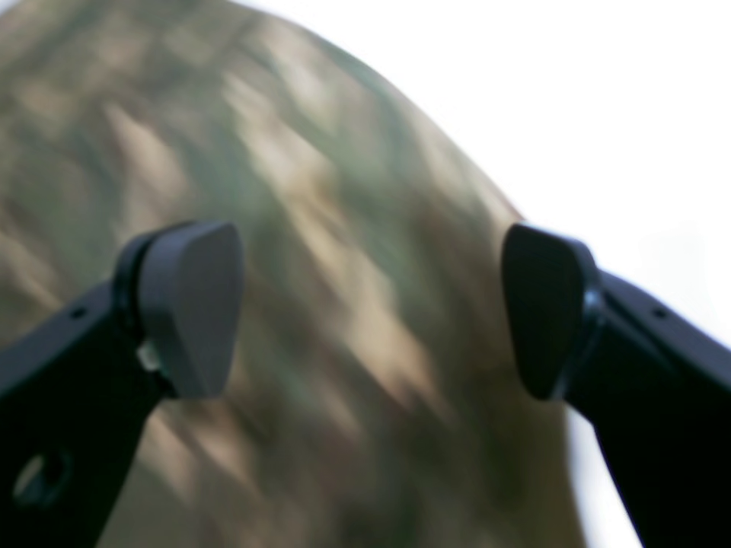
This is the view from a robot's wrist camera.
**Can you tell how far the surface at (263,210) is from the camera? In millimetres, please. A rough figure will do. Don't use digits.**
One hundred thirteen millimetres

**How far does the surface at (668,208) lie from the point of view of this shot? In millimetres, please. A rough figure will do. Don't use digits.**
One hundred thirty-one millimetres

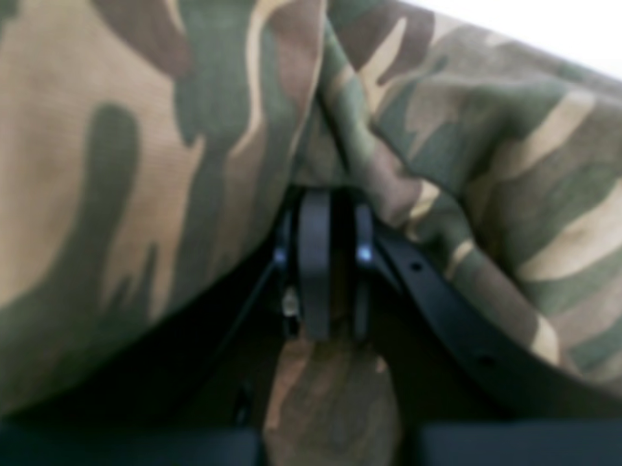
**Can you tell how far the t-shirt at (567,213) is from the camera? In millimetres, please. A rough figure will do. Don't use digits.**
Eighty-seven millimetres

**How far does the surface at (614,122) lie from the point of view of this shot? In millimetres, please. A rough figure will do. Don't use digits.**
Eighty-five millimetres

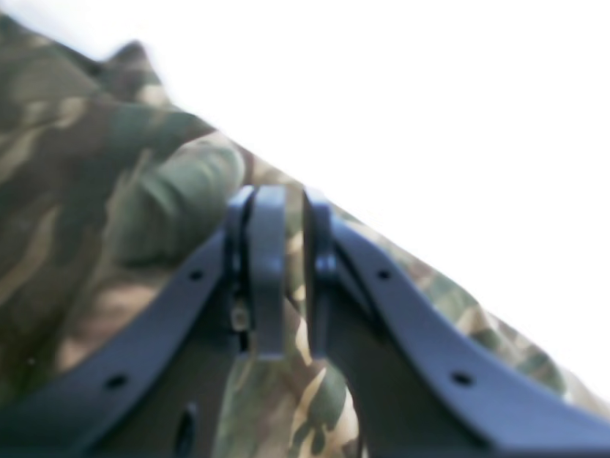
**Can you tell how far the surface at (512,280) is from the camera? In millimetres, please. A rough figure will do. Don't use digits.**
Two hundred seventy-three millimetres

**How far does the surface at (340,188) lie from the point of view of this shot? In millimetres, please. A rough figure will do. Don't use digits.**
Two hundred sixty-two millimetres

